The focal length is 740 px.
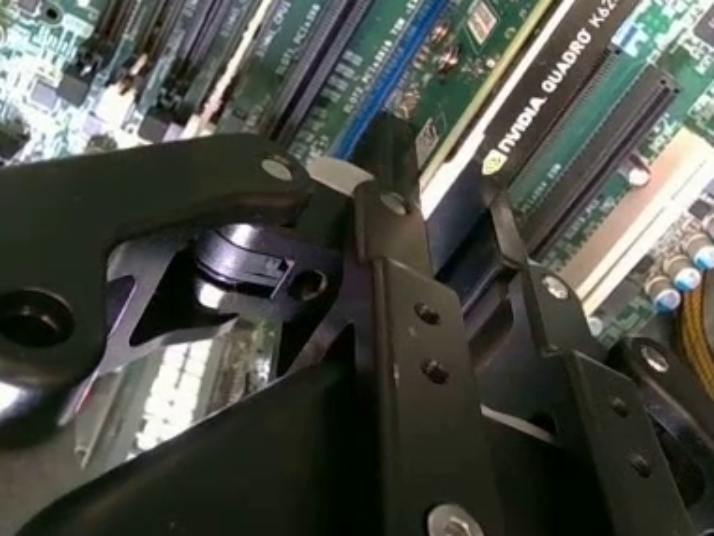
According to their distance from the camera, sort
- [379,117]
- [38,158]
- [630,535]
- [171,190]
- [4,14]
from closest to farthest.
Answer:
[630,535] → [171,190] → [379,117] → [4,14] → [38,158]

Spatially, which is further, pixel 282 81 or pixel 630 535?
pixel 282 81

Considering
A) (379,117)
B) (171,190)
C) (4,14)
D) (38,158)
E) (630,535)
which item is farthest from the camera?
(38,158)

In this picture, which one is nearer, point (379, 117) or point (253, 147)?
point (253, 147)

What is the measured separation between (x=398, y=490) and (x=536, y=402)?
41 millimetres

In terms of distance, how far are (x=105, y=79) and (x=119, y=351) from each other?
0.104 metres

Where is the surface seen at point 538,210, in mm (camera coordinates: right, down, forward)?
(53, -17, 211)

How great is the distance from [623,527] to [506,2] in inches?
4.42

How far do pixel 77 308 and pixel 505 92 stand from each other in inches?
4.00

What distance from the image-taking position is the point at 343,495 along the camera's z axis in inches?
2.81

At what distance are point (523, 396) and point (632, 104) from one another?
0.116 meters

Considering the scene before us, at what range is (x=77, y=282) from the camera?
0.073m

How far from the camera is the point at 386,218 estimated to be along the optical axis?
0.114 metres

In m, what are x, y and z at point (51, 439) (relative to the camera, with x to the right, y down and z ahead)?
(-0.027, 0.015, 0.068)

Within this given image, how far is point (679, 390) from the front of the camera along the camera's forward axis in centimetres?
11.3

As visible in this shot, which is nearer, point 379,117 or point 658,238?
point 379,117

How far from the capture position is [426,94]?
17.9 centimetres

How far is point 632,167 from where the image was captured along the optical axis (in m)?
0.199

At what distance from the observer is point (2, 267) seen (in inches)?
2.78

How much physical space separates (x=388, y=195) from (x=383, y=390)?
50mm

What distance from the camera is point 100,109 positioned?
0.181m

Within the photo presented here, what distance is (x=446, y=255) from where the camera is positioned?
0.472 ft

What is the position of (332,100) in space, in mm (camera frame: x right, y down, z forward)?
(-6, -45, 196)
